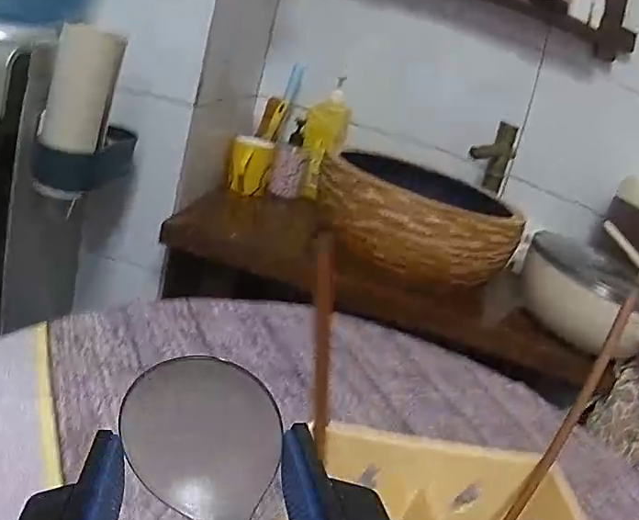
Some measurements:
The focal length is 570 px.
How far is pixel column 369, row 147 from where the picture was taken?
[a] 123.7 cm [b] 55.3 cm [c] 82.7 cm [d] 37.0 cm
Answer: a
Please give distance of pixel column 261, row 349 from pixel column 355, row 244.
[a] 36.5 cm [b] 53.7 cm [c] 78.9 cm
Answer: a
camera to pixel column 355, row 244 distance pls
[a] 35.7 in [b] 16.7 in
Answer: a
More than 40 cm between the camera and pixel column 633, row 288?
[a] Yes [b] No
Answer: a
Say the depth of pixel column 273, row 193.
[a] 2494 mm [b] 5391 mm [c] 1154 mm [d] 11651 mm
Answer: c
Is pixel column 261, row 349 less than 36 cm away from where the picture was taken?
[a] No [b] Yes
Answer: a
